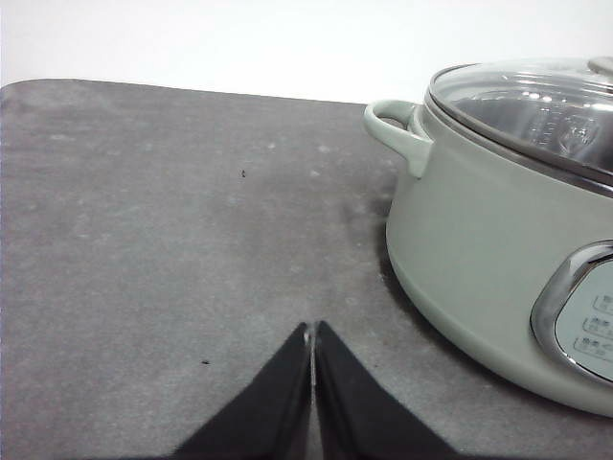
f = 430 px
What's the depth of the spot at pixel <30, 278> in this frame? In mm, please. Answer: 298
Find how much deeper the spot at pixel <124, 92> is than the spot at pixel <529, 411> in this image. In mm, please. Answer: 402
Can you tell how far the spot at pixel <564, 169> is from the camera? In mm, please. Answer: 190
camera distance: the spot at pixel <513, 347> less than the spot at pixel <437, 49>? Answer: yep
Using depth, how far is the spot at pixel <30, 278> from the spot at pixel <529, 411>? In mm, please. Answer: 329
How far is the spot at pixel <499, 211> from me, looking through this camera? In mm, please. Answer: 215
